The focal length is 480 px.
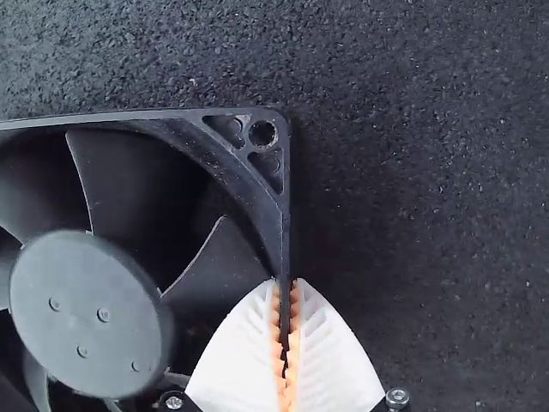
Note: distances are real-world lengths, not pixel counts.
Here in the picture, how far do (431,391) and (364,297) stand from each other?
40mm

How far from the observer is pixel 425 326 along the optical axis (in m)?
0.12

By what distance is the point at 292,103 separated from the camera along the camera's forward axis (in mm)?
113

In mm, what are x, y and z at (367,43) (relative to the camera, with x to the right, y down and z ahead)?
(21, -42, 106)

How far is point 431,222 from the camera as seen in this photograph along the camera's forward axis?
0.12 metres

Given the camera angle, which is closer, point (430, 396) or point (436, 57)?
point (436, 57)

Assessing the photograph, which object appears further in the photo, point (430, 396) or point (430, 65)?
point (430, 396)

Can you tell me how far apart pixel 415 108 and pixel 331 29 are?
0.092 feet

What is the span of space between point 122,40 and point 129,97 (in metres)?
0.02

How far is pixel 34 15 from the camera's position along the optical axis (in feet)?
0.37

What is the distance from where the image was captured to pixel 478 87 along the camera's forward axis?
10.6 centimetres

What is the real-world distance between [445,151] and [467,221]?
20 mm

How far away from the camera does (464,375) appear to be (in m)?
0.12

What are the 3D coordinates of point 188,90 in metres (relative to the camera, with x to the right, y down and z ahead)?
(-0.023, -0.032, 0.114)

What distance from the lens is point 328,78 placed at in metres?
0.11

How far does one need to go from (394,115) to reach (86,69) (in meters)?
0.08

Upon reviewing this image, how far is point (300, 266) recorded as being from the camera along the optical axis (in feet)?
0.40

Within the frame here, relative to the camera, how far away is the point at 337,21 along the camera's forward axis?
0.10 meters

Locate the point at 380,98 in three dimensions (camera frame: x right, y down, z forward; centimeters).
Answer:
(2.4, -2.9, 11.0)

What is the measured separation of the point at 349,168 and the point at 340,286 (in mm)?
31
